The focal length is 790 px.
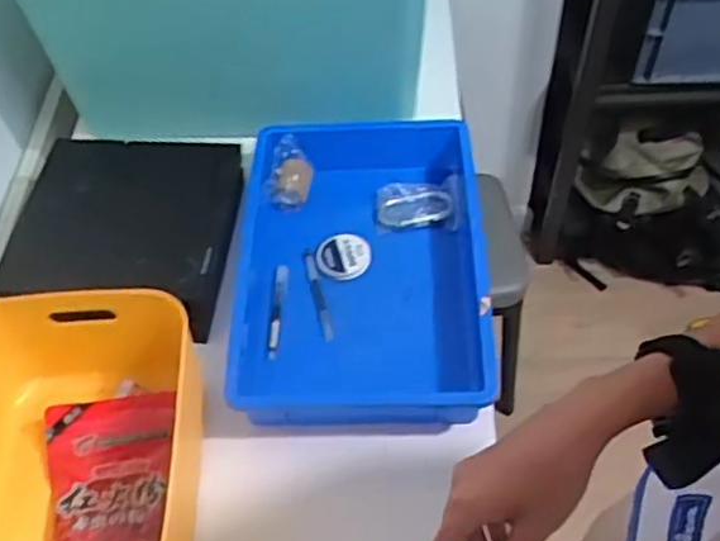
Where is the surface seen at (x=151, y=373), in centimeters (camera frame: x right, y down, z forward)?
(-24.7, 12.1, 93.3)

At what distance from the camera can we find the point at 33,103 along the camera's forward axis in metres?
1.25

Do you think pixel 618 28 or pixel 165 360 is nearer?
pixel 165 360

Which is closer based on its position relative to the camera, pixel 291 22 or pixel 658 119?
pixel 291 22

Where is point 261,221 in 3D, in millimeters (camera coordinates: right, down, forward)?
(-131, -66, 1051)

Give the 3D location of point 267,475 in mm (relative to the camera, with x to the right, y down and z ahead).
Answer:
(-100, 222, 853)

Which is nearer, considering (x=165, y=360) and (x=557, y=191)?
(x=165, y=360)

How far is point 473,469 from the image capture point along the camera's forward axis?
0.50 meters

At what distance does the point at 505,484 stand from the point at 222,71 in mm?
882

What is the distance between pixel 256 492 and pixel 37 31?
703mm

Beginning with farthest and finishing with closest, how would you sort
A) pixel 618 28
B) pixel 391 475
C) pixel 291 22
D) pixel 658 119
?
pixel 658 119, pixel 618 28, pixel 291 22, pixel 391 475

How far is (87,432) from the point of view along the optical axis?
0.87 metres

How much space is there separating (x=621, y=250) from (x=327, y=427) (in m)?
1.17

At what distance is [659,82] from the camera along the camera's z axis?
1.49 meters

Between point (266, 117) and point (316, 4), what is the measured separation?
1.162ft

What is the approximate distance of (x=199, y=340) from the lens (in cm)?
97.3

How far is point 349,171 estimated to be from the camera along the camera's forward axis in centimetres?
111.6

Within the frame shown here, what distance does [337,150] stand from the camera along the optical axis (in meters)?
1.09

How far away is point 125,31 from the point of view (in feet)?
3.55

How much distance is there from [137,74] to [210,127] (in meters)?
0.18

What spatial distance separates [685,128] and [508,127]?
37.6 centimetres

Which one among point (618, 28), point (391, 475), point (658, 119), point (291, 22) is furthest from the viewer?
point (658, 119)

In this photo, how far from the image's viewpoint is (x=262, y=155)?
1.08m
